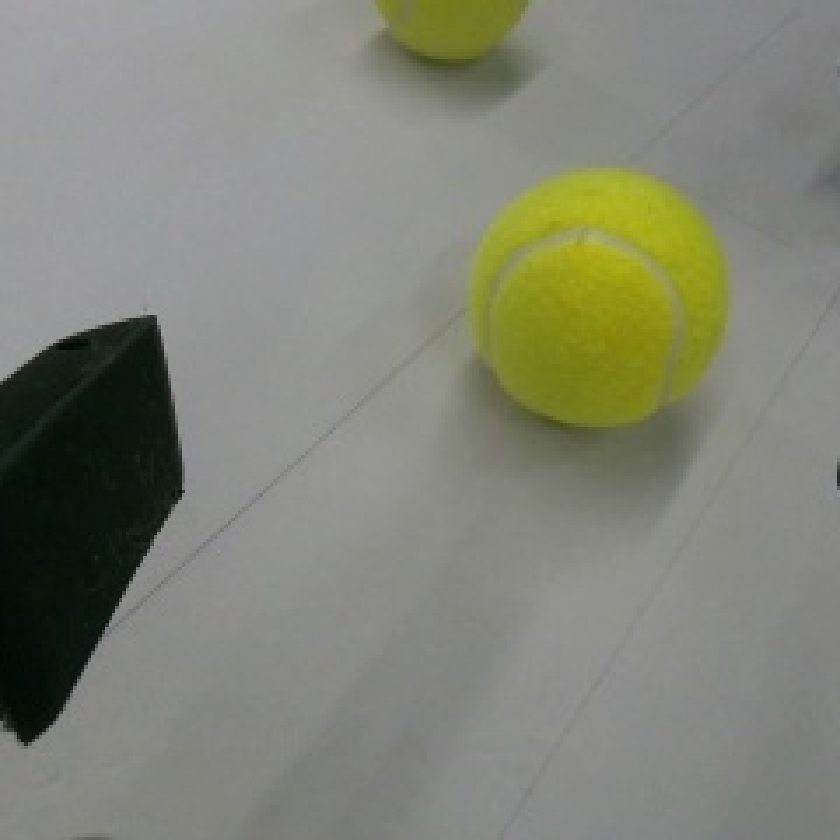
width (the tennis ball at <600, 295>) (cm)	6.1
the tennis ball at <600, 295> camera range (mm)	169
